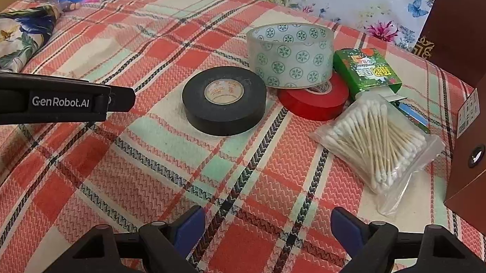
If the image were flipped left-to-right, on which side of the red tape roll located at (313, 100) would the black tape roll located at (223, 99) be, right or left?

Right.

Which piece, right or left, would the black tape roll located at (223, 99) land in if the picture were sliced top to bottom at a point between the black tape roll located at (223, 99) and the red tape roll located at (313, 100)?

Left.

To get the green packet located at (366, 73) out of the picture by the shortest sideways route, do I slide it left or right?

Right.

